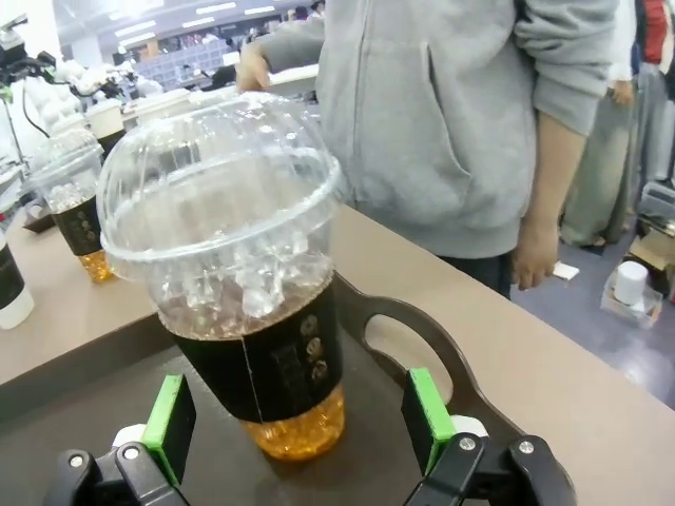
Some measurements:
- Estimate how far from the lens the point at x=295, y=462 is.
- 19.5cm
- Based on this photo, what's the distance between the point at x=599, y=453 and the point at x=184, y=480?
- 24.4cm
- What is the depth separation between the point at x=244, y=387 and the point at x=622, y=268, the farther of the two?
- 114.1cm
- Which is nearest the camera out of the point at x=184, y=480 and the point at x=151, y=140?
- the point at x=151, y=140
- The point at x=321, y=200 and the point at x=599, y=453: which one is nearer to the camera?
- the point at x=321, y=200
